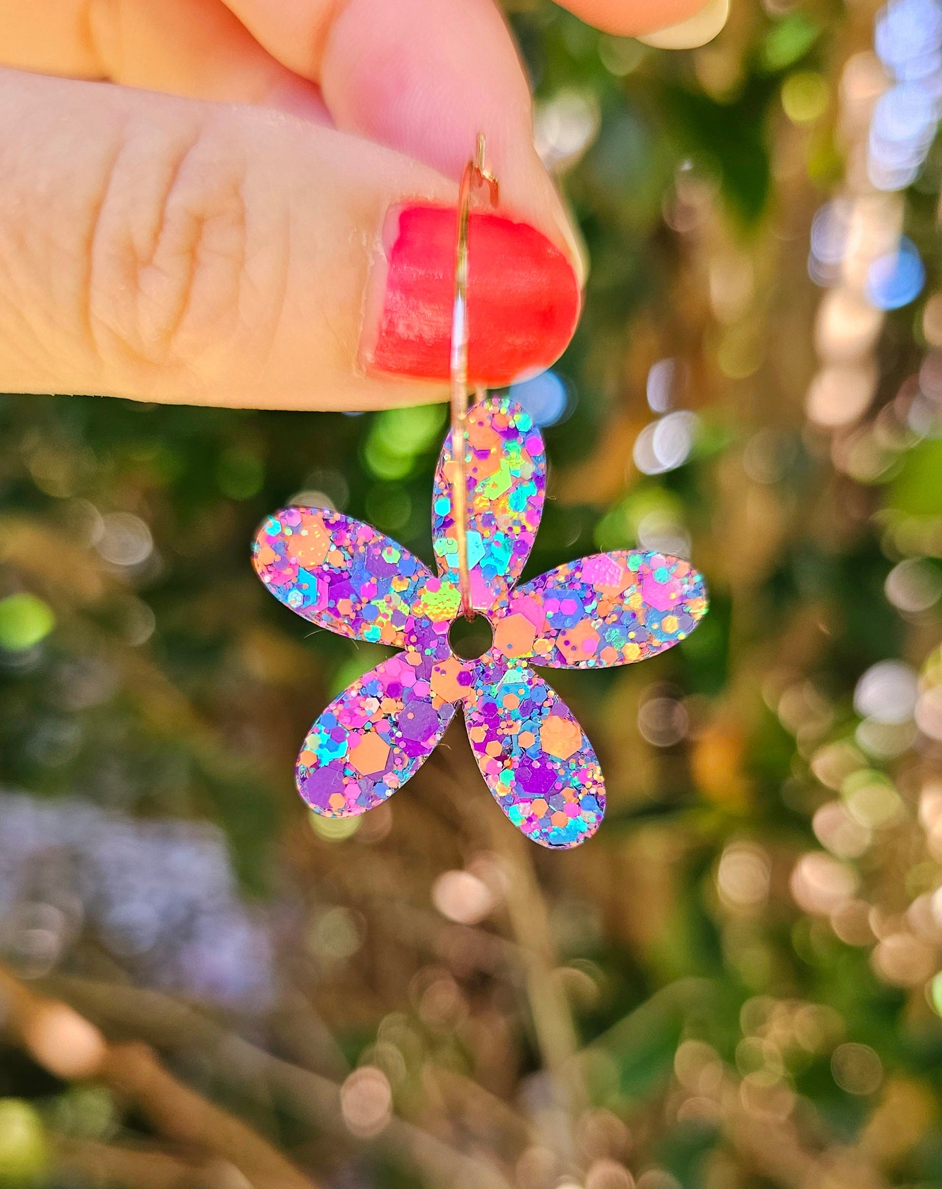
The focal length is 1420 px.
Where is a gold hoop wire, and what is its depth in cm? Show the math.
Pixel: (458, 364)
Edges: (465, 617), (480, 132)
Size in the image = √((480 - 465)² + (617 - 132)²) = 485 px
Physical size ≈ 3.1 cm
Depth = focal length × physical size / size in the image = 1420 × 3.1 / 485 = 9.1 cm
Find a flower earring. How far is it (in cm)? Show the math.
Pixel: (471, 587)
Edges: (481, 139), (514, 824)
Size in the image = √((514 - 481)² + (824 - 139)²) = 686 px
Physical size ≈ 4.7 cm
Depth = focal length × physical size / size in the image = 1420 × 4.7 / 686 = 9.7 cm
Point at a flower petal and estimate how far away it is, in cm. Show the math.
Pixel: (603, 611)
Edges: (494, 635), (705, 590)
Size in the image = √((705 - 494)² + (635 - 590)²) = 216 px
Physical size ≈ 1.5 cm
Depth = focal length × physical size / size in the image = 1420 × 1.5 / 216 = 9.9 cm
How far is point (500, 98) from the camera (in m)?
0.102
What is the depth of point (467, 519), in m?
0.097
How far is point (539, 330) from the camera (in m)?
0.091
